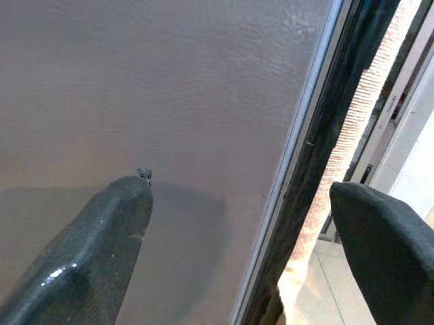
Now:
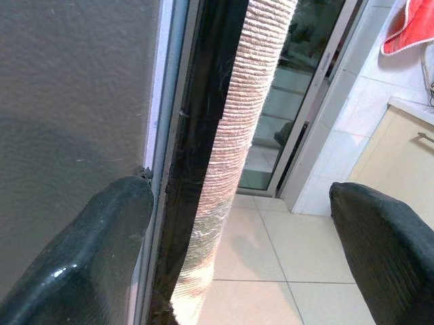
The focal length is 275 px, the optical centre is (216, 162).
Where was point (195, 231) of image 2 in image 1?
[304, 228]
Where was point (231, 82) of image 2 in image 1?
[343, 125]
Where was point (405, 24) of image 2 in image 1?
out of view
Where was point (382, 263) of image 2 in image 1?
on the gripper
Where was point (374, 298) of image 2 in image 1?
on the gripper
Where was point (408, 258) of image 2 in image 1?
on the gripper
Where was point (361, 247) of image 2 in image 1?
on the gripper
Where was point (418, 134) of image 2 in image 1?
out of view
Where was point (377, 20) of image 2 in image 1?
out of view
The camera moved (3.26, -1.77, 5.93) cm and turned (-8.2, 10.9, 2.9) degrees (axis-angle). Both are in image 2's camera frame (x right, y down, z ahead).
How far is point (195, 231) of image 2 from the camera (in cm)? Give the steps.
Match in image 1: (304, 228)
Lens distortion: small
With the camera's turn undone = (304, 228) rotated by (8.2, -10.9, -2.9) degrees = (250, 183)
Disparity in x = 250 - 195 = 55 px
Pixels from centre = 250 - 216 = 34 px
Depth = (focal length · move right - pixels from centre · move ahead) / disparity = (275 · 3.26 - 34 · 5.93) / 55 = (896.5 - 201.62) / 55 = 694.88 / 55 = 12.6 cm
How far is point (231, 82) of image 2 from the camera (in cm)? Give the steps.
Match in image 1: (343, 125)
Lens distortion: small
With the camera's turn undone = (343, 125) rotated by (8.2, -10.9, -2.9) degrees = (284, 83)
Disparity in x = 284 - 231 = 53 px
Pixels from centre = 284 - 216 = 68 px
Depth = (focal length · move right - pixels from centre · move ahead) / disparity = (275 · 3.26 - 68 · 5.93) / 53 = (896.5 - 403.24) / 53 = 493.26 / 53 = 9.3 cm
